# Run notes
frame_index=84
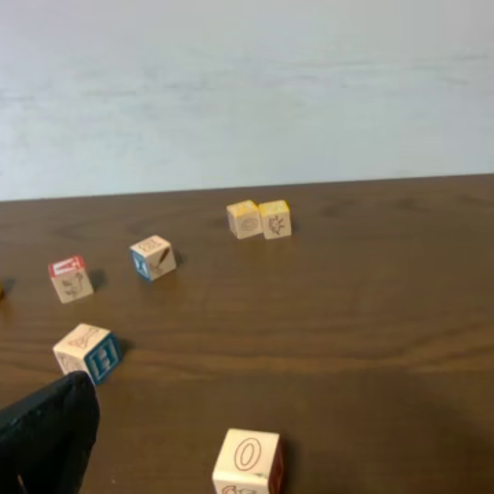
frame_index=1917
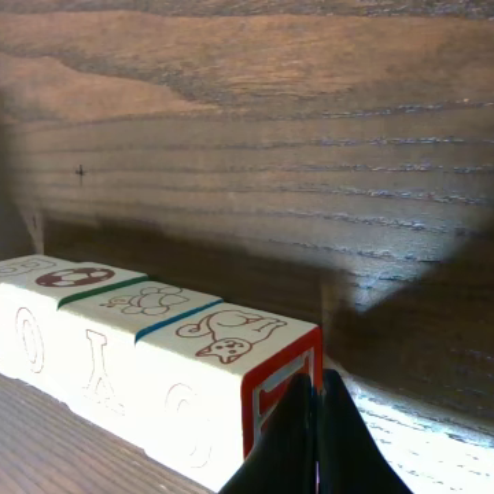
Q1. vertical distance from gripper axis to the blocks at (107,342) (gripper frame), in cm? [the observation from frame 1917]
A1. up 0.9

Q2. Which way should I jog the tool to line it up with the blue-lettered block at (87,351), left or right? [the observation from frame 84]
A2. left

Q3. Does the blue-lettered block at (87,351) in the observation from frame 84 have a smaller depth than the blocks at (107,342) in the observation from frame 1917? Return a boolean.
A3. False

